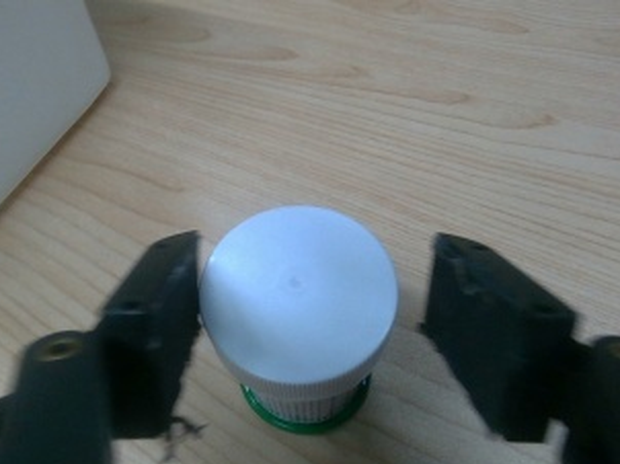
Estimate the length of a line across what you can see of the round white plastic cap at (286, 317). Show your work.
Real size ≈ 4.1 cm
Opposite edges: (239, 378), (361, 223)
Apparent size = √((361 - 239)² + (378 - 223)²) = 197 px
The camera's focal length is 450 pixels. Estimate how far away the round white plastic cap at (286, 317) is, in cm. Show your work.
Distance from the camera = focal length · real size / apparent size = 450 · 4.1 / 197 = 9.4 cm
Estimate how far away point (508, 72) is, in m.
0.198
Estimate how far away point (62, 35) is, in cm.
17.8
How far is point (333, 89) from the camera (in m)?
0.203
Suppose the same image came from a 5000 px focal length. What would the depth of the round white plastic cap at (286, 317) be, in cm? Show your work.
Distance from the camera = focal length · real size / apparent size = 5000 · 4.1 / 197 = 104.1 cm
